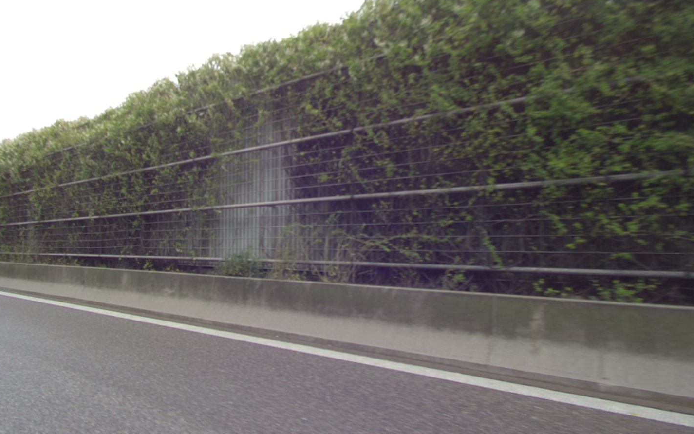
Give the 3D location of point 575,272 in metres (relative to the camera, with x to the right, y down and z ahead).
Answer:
(2.53, 0.60, 5.69)

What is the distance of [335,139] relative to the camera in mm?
7906

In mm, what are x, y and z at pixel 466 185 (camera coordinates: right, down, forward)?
(1547, -397, 6564)

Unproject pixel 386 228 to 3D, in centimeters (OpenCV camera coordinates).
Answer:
(57, 16, 720)

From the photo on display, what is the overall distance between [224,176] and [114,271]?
364 centimetres

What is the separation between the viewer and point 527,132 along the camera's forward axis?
616 centimetres

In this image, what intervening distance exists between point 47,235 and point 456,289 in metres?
12.9

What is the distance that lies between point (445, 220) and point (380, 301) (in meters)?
1.35

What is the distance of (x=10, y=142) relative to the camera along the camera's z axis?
15.8 m

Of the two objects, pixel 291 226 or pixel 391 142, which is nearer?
pixel 391 142

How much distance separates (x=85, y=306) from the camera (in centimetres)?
1047

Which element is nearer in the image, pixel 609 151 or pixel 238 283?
pixel 609 151

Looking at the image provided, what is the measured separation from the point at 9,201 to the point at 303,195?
12897 mm

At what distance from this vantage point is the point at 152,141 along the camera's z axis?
10437 millimetres

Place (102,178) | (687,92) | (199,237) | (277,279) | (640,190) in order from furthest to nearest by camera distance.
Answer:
(102,178)
(199,237)
(277,279)
(640,190)
(687,92)

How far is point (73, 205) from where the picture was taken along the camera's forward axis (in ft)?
43.1

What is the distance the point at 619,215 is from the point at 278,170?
5.41 meters

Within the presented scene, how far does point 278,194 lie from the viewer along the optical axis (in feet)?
29.1

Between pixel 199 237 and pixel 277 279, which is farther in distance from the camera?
pixel 199 237

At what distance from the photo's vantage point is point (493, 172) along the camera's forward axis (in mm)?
6378

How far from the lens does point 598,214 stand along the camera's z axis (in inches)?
220

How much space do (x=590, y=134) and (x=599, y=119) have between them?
0.29 meters

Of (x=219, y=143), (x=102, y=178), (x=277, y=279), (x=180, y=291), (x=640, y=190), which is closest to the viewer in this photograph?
(x=640, y=190)
